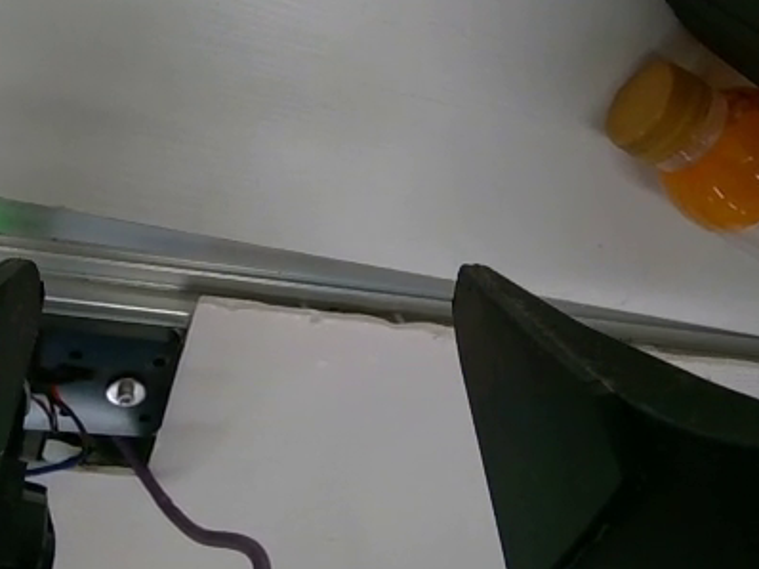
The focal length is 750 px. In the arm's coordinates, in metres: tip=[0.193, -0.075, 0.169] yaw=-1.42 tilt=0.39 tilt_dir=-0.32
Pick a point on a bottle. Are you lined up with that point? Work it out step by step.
Bottle: pixel (748, 172)
Where the gripper would land: (182, 25)
Offset right in the picture: about 0.216 m
Offset up in the picture: about -0.053 m
Picture right, in the arm's axes = (cos(yaw), sin(yaw)) = (cos(-1.42), sin(-1.42)) = (0.150, -0.989)
Picture up, in the arm's axes = (-sin(yaw), cos(yaw)) = (0.989, 0.150)
Move = offset right * picture right + offset up * picture up = 0.216 * (0.150, -0.989) + (-0.053) * (0.989, 0.150) = (-0.020, -0.222) m
New position = tip + move = (0.193, -0.075) + (-0.020, -0.222) = (0.173, -0.297) m
Length of the move = sqrt((-0.020)^2 + (-0.222)^2) = 0.223 m
Lined up (within 0.02 m)? 0.223 >= 0.02, so no
